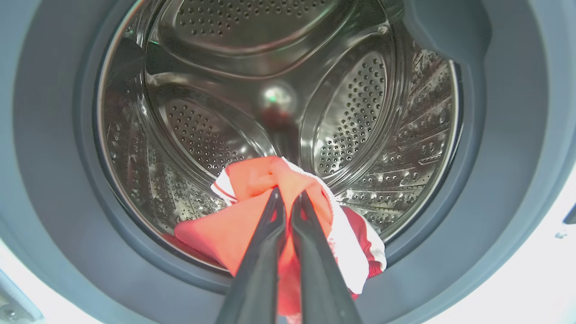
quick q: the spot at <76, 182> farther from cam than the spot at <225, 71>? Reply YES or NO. NO.
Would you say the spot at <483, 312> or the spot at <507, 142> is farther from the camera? The spot at <483, 312> is the farther one.
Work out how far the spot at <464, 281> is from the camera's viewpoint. Close to 15.9 centimeters.
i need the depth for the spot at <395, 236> Approximately 22.7 centimeters.
